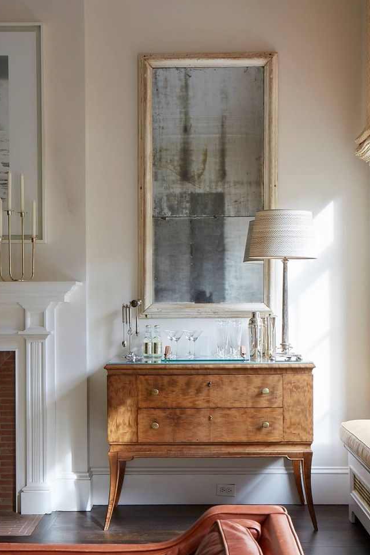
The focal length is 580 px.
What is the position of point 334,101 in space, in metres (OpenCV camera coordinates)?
(0.96, -1.13, 3.73)

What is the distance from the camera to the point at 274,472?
3.63m

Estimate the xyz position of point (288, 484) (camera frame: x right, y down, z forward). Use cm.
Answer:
(65, 130, 363)

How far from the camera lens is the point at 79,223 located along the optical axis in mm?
3637

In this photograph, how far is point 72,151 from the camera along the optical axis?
11.9 feet

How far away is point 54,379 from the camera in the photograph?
11.8 feet

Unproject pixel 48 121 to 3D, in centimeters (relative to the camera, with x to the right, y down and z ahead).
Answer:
(-85, -98, 363)

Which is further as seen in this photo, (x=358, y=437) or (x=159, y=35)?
(x=159, y=35)

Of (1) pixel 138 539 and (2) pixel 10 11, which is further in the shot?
(2) pixel 10 11

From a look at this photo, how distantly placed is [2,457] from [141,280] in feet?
4.55

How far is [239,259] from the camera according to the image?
3.71 metres

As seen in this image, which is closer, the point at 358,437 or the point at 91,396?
the point at 358,437

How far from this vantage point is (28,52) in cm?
363

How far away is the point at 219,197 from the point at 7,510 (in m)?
2.34

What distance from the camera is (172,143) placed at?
3.74 m

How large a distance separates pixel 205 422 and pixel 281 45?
2.40 meters

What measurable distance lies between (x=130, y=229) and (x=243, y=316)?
35.9 inches

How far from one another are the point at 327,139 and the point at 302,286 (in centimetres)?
96

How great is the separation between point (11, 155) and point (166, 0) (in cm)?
140

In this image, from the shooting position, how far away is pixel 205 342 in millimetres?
3699

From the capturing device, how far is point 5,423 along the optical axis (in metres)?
3.55
